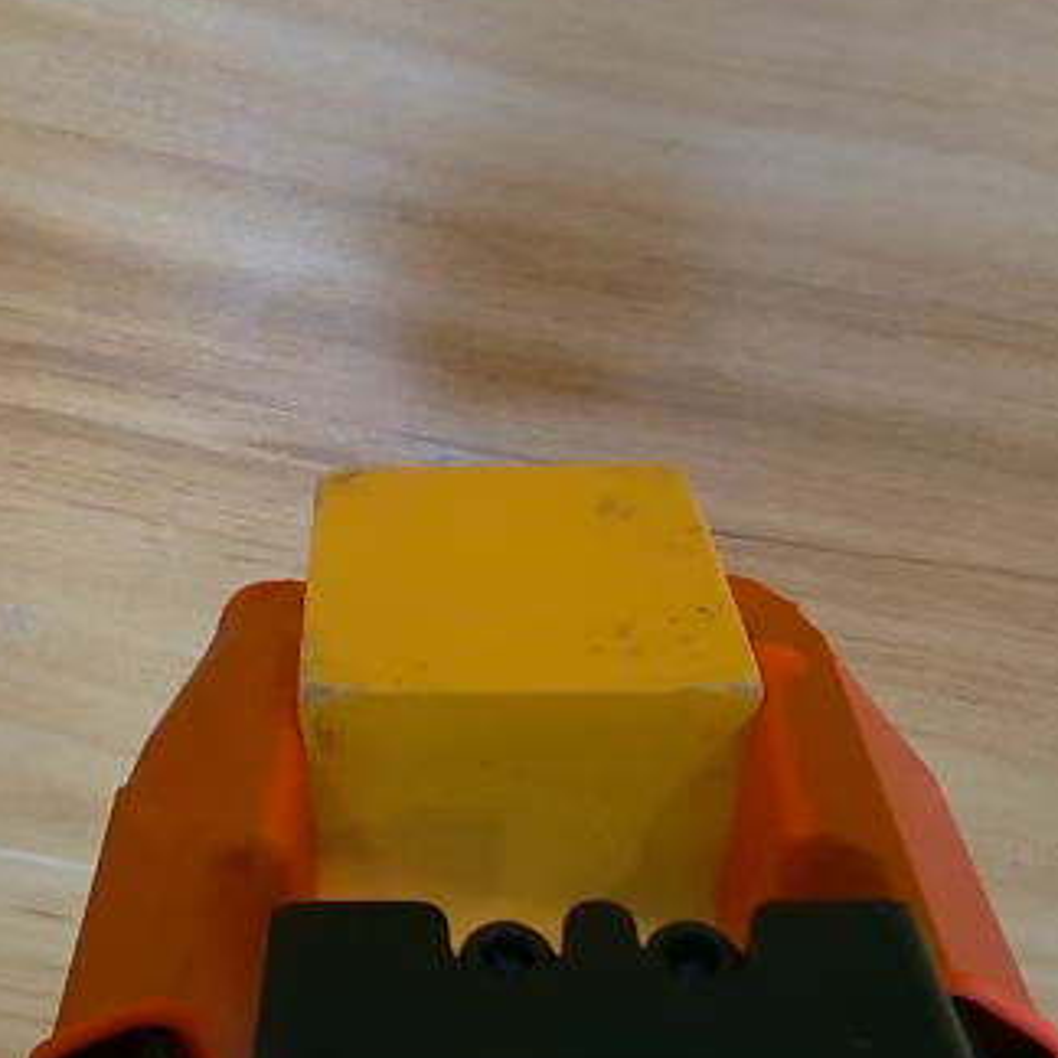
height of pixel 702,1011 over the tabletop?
140 mm

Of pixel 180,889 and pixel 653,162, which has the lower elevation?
Pixel 653,162

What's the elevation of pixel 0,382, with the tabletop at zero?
0 mm

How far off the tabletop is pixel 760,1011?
140 mm

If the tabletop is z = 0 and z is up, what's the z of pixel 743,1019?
141 mm

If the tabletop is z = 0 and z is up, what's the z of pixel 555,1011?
140 mm

